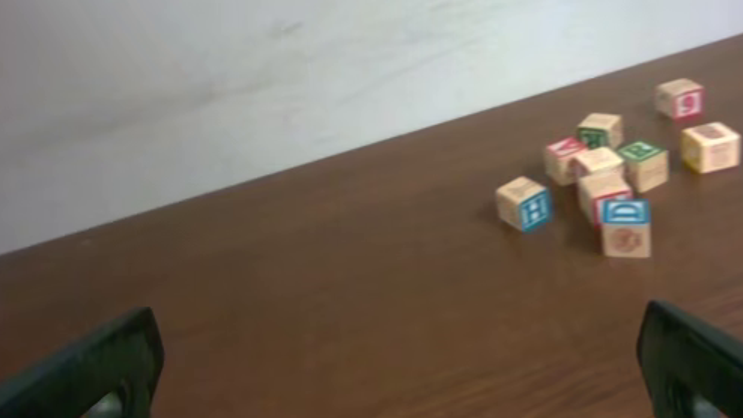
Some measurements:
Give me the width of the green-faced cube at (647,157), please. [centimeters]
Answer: Approx. 3.4 centimeters.
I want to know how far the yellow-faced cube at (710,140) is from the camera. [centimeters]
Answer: Approx. 39.8 centimeters.
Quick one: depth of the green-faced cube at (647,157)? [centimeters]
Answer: Approx. 40.3 centimeters.
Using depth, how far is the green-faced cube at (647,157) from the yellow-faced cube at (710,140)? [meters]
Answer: Approx. 0.052 meters.
